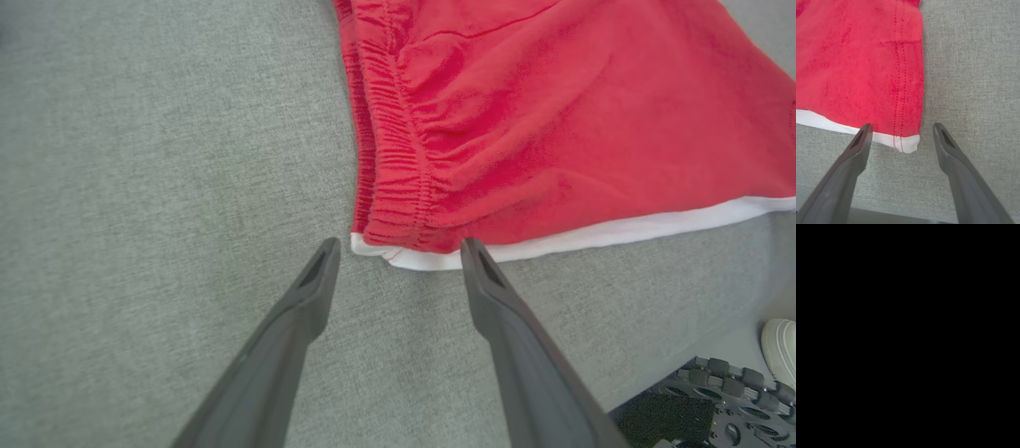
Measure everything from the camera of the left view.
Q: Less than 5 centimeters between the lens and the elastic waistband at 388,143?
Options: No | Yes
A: No
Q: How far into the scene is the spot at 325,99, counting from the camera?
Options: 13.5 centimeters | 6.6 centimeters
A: 13.5 centimeters
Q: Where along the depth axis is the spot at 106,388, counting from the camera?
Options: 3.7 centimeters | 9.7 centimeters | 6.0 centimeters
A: 9.7 centimeters
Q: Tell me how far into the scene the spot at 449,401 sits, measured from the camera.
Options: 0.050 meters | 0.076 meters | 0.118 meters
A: 0.118 meters
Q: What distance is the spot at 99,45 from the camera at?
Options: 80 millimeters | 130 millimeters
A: 130 millimeters
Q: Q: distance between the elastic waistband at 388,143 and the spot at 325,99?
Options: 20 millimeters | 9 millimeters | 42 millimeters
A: 42 millimeters
